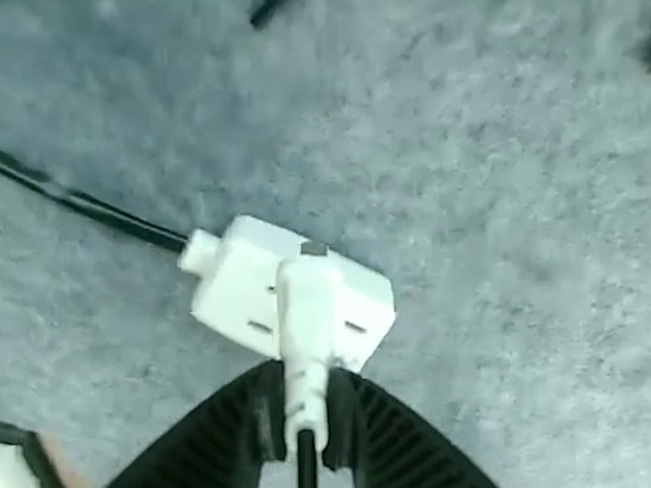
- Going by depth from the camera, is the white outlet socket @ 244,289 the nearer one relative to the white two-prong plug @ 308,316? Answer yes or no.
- no
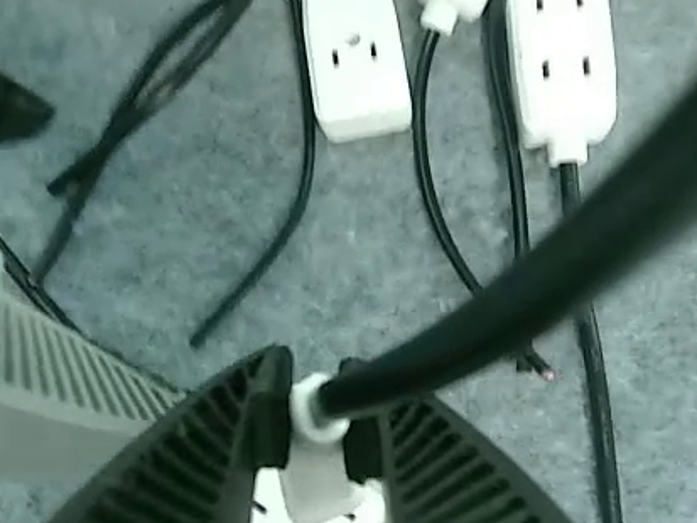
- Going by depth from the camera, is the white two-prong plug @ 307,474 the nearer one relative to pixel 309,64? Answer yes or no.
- yes
